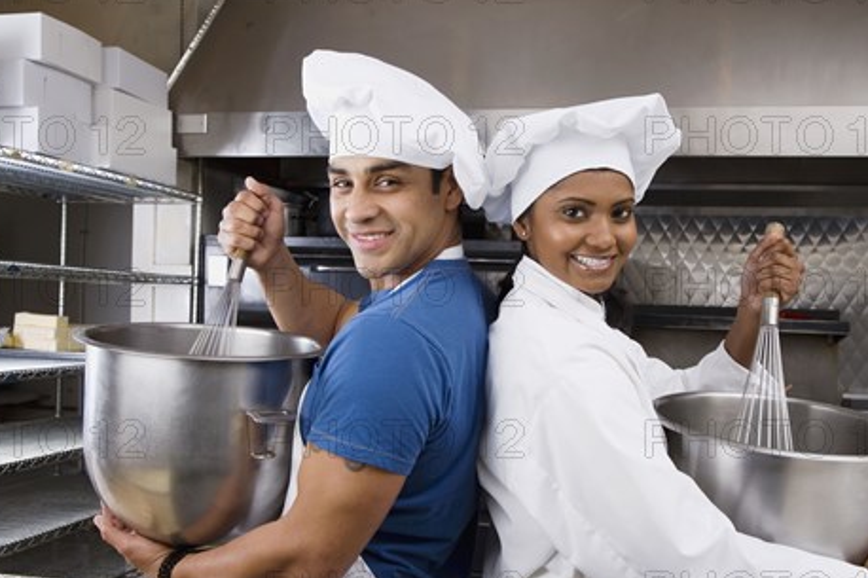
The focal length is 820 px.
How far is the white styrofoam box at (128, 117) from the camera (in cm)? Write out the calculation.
Endpoints: (93, 121), (172, 121)
Real size ≈ 26.5 cm
Size in pixels = 172 - 93 = 79 px
Depth = focal length × real size / size in pixels = 820 × 26.5 / 79 = 275.1 cm
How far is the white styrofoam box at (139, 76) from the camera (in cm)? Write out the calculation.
Endpoints: (102, 63), (167, 88)
Real size ≈ 24.3 cm
Size in pixels = √((167 - 102)² + (88 - 63)²) = 70 px
Depth = focal length × real size / size in pixels = 820 × 24.3 / 70 = 284.7 cm
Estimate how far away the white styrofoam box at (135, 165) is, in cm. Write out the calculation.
Endpoints: (96, 165), (177, 165)
Real size ≈ 28.3 cm
Size in pixels = 177 - 96 = 81 px
Depth = focal length × real size / size in pixels = 820 × 28.3 / 81 = 286.5 cm
